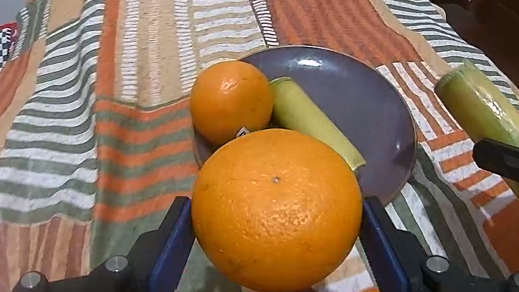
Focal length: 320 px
- Which side edge of the image is the dark plate @ (355,97) not close to, right or left?
- Left.
- To tow the dark plate @ (355,97) closer to the centre of the photo, which side of it should the rope be tied to, left or right?
- Left.
